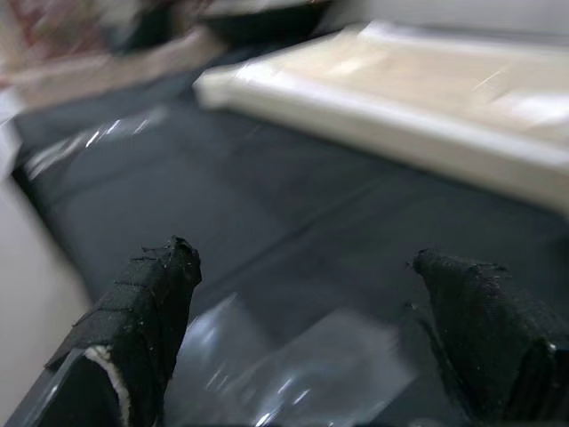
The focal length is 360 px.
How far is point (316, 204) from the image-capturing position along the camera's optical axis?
30.4 centimetres

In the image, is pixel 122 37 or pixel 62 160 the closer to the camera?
pixel 62 160

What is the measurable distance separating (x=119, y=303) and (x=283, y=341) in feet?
0.49

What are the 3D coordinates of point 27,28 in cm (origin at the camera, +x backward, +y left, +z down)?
(-82.6, 60.2, -43.1)

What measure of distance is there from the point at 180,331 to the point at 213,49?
0.95 meters

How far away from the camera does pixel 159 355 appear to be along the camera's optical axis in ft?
0.24

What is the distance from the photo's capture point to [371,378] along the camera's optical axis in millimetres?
177

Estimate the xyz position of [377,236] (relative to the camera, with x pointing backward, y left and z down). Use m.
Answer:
(-0.266, -0.066, 0.016)

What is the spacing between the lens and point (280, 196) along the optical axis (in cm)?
32.0

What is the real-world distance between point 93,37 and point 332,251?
0.95 m

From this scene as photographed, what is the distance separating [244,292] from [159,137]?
0.28m

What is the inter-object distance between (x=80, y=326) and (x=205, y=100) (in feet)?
1.65

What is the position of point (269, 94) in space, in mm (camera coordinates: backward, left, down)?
(-450, 22, -149)

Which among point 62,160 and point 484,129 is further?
point 62,160

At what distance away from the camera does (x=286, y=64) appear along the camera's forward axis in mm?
569

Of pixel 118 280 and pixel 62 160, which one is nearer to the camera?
pixel 118 280

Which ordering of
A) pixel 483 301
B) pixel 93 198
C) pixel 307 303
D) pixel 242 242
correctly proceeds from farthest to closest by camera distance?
pixel 93 198 → pixel 242 242 → pixel 307 303 → pixel 483 301

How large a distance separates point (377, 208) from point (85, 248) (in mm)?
239

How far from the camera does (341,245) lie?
0.861 ft

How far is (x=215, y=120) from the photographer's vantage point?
1.525ft

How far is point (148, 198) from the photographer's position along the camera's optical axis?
33.2 cm

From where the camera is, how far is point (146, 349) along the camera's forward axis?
0.07 m

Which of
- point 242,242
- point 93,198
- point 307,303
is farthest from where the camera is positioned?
point 93,198
